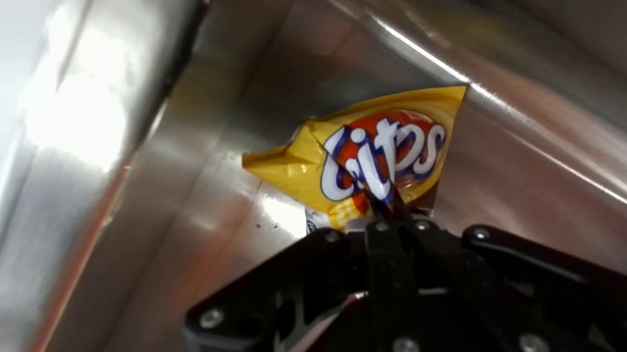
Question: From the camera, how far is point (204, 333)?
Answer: Around 8 centimeters

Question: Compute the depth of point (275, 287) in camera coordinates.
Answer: Around 10 centimeters

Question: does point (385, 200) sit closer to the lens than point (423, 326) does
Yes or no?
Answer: No

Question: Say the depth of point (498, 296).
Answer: Around 9 centimeters

